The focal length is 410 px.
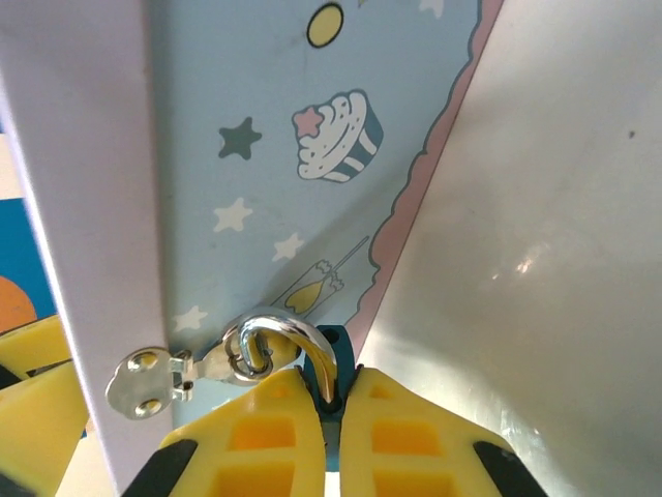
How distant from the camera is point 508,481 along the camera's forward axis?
0.054 meters

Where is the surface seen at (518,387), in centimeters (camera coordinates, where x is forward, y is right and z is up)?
(8.2, 3.9, -2.9)

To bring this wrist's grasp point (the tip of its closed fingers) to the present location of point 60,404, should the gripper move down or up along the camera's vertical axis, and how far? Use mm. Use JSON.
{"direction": "down", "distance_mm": 20}

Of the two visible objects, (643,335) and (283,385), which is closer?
(643,335)

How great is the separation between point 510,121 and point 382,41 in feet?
0.091

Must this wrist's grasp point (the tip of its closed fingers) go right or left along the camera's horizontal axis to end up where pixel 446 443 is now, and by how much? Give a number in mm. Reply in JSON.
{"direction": "right", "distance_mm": 17}

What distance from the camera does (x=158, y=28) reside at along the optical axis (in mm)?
49

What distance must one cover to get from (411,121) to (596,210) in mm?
35

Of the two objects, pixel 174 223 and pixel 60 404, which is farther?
pixel 60 404

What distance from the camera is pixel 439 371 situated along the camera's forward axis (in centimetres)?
10.2

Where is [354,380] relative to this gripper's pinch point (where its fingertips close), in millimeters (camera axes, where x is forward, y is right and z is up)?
(-8, 4, 6)

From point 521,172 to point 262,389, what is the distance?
0.064 m

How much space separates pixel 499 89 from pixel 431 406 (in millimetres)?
59

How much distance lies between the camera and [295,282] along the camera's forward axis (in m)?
0.089

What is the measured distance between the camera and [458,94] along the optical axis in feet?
0.261

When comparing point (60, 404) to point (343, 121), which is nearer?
point (343, 121)

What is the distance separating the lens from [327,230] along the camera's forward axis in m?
0.084

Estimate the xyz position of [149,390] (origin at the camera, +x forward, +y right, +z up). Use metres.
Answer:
(0.085, -0.038, -0.030)

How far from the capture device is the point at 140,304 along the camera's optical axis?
0.072m

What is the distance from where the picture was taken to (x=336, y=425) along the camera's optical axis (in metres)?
0.081

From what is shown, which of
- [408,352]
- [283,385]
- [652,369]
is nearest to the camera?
[652,369]

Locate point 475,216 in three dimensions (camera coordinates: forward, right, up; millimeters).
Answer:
(82, 30, 6)

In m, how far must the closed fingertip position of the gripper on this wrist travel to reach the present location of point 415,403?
0.024

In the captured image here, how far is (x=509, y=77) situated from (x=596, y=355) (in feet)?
0.164

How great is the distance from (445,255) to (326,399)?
40mm

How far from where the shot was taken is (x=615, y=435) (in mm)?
67

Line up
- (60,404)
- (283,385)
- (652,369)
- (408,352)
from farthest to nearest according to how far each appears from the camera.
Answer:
(60,404) > (408,352) > (283,385) > (652,369)
